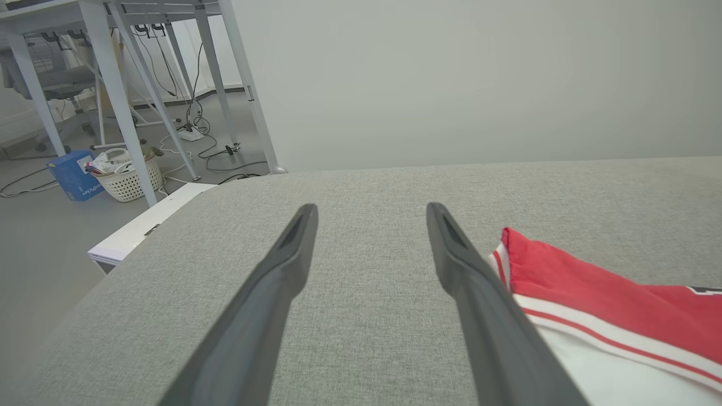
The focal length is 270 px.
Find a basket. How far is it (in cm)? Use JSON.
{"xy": [127, 177], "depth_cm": 113.3}
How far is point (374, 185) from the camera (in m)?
0.38
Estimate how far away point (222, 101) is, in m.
1.45
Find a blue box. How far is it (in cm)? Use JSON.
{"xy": [74, 175], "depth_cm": 119.8}
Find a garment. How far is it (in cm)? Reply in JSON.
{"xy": [592, 294], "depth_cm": 19.8}
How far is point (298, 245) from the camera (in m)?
0.08
